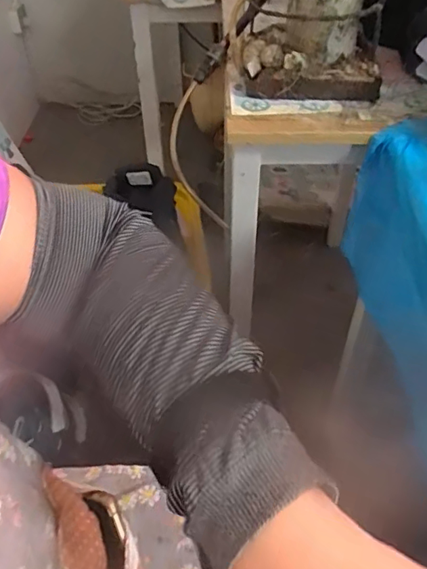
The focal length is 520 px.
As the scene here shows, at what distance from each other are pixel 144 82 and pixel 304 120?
0.642 metres

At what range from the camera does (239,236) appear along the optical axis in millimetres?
846

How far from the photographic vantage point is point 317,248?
1661mm

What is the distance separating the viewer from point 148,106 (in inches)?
52.03

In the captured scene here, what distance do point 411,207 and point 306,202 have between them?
1.149m

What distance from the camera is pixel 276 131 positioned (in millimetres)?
696

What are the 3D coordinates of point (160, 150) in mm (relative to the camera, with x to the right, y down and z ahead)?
(-154, -389, 1497)

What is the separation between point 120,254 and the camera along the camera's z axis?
326 mm

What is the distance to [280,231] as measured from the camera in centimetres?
166.2

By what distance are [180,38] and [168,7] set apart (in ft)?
2.935

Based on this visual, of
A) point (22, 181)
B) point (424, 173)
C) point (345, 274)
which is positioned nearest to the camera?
point (22, 181)

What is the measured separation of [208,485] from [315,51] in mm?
661

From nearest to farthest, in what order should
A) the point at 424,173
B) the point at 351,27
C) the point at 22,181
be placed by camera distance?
the point at 22,181, the point at 424,173, the point at 351,27

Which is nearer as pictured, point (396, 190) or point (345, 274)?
point (396, 190)

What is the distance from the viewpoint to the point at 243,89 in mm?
774

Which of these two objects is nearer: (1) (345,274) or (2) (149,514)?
(2) (149,514)

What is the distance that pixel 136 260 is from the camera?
32.4 centimetres

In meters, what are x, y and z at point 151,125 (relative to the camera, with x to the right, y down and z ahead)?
(-0.171, -0.439, 1.423)

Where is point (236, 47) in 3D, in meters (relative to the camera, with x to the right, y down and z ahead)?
(0.034, -0.347, 0.748)

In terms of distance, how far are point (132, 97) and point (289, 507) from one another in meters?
2.264

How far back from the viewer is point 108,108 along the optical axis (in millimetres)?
2360

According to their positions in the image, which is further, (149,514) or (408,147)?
(408,147)

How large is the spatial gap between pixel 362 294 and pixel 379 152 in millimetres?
236
